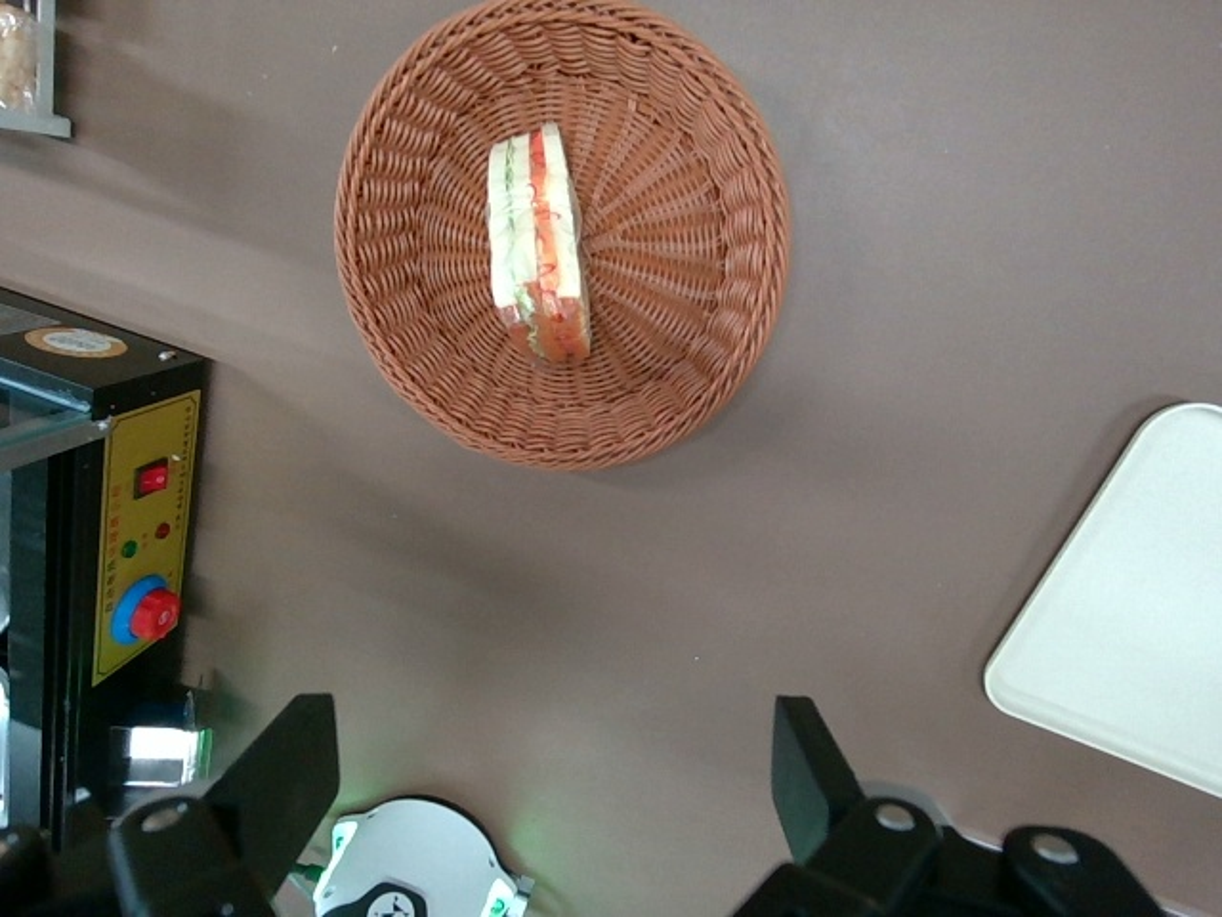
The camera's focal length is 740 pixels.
The sandwich is roughly 5.2 centimeters across.
Between the sandwich and the tray, the one lying at greater depth is the tray.
The length of the sandwich is about 14.7 centimeters.
